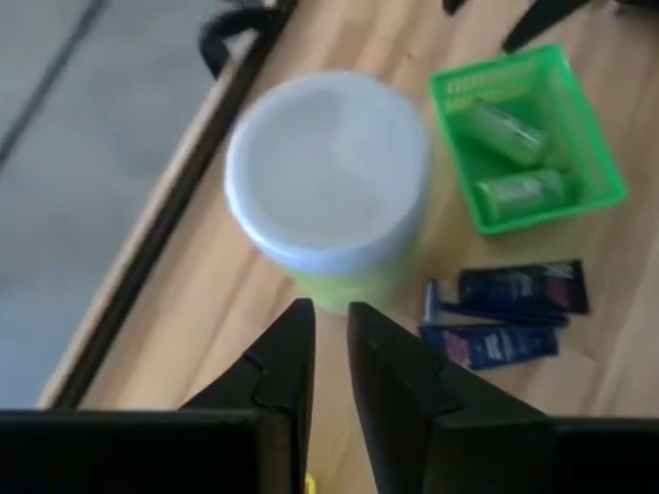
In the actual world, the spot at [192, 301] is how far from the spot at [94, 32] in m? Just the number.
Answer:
1.808
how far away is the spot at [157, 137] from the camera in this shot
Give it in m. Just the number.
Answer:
1.544
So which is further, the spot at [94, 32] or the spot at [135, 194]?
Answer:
spot at [94, 32]
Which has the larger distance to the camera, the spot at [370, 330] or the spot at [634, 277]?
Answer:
spot at [634, 277]
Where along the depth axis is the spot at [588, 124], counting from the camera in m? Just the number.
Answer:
0.383
